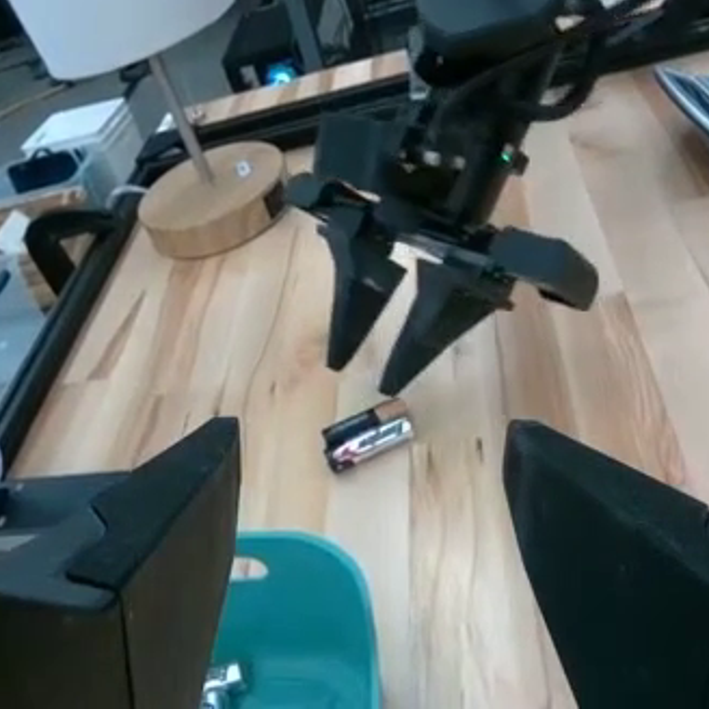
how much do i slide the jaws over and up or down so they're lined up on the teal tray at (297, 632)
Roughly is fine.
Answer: left: 2 cm, then down: 16 cm
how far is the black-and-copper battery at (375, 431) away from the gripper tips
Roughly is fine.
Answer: 27 cm
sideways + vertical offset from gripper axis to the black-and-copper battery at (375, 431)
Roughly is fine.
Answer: right: 2 cm, then down: 13 cm
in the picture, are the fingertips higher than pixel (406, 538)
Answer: yes
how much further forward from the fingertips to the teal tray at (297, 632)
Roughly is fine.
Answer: 14 cm
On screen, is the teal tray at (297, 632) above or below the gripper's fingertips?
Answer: below
